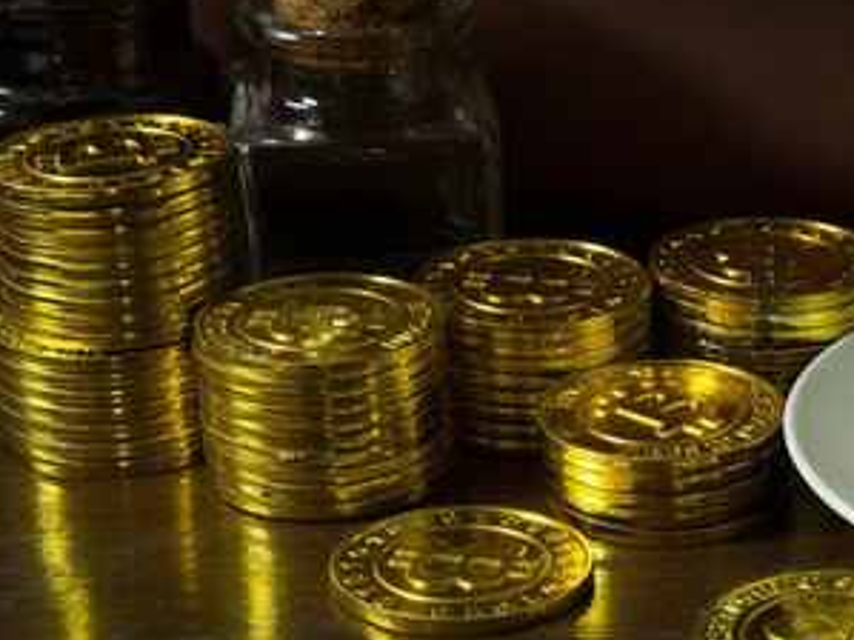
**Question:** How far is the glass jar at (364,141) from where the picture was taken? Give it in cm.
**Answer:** 76.8 centimeters

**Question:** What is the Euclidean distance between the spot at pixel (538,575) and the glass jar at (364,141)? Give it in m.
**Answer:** 0.112 meters

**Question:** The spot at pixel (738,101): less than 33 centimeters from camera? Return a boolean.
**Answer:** False

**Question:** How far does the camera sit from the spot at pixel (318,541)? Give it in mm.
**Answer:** 719 millimeters

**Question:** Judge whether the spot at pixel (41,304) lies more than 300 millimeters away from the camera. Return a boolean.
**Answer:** True

